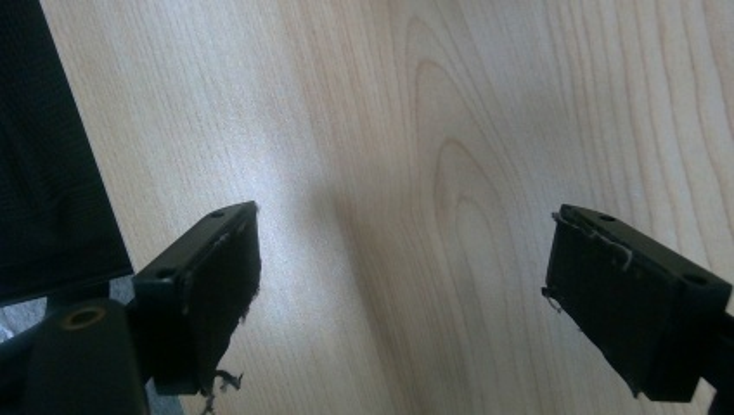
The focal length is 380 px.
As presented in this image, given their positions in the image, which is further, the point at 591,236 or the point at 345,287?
the point at 345,287

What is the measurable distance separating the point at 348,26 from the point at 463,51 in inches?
1.61

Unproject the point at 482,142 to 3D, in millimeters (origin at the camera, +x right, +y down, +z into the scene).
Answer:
(42, -24, 134)

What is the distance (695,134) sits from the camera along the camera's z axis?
0.134m

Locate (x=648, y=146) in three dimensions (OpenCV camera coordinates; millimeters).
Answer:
(102, -23, 134)

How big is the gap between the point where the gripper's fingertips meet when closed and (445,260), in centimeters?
3.5

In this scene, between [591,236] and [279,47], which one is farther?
[279,47]

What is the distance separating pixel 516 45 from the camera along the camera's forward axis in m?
0.131

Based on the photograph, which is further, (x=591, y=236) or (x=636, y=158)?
(x=636, y=158)

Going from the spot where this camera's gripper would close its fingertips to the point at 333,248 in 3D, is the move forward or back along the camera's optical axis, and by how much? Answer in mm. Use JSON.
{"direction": "forward", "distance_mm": 26}

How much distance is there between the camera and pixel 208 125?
13.4cm

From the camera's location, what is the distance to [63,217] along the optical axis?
25.4 centimetres

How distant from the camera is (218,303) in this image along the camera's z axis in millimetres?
77

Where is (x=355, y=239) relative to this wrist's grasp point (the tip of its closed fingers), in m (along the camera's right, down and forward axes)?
(-0.013, 0.003, 0.025)

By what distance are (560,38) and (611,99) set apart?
0.094 feet

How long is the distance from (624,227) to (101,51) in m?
0.169

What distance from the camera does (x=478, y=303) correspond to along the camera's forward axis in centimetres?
14.0

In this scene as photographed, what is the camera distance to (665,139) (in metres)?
0.134

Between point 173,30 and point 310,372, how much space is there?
0.439 feet

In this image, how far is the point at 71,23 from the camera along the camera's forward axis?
131 millimetres

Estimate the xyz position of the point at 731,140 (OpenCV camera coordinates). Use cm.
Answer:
(13.1, -2.4, 13.4)

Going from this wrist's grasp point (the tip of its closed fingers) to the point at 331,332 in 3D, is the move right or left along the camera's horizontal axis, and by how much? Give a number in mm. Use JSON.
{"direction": "left", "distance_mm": 22}

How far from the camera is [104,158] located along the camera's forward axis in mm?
135

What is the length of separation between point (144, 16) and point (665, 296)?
0.547ft

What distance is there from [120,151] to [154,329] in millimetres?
96
